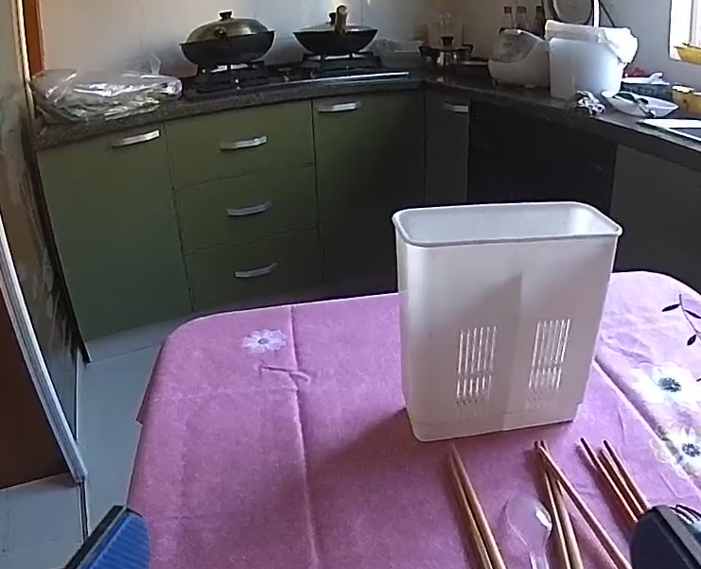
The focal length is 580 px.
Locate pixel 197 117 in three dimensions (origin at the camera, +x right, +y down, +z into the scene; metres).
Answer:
(-0.468, -0.515, 1.688)

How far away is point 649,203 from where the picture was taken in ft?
3.662

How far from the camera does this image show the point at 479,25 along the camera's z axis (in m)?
2.232

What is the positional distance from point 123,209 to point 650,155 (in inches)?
57.61

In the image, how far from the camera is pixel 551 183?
1.422m

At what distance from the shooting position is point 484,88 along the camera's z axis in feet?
5.345

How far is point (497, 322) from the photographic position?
36.5 cm

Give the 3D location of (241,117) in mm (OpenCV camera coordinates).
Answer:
(-339, -522, 1741)

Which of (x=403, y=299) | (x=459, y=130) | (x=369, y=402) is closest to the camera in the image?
(x=403, y=299)

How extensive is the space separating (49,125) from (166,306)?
2.377 ft

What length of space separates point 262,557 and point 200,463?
0.334ft

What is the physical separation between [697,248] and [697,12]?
3.326ft

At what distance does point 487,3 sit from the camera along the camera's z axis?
2.153 m

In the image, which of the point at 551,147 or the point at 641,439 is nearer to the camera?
the point at 641,439

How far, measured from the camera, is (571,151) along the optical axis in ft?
4.316

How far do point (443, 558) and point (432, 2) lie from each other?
2488 millimetres

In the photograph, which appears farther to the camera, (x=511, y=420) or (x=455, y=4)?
(x=455, y=4)

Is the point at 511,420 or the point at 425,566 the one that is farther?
the point at 511,420

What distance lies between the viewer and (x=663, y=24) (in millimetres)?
1513

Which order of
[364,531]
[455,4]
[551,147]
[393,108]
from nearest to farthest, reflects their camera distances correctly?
[364,531], [551,147], [393,108], [455,4]

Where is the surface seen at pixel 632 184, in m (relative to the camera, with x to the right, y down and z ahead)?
(0.607, -0.231, 1.152)

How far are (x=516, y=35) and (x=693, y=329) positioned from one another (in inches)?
52.89

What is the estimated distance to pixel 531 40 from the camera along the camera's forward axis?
1.540m
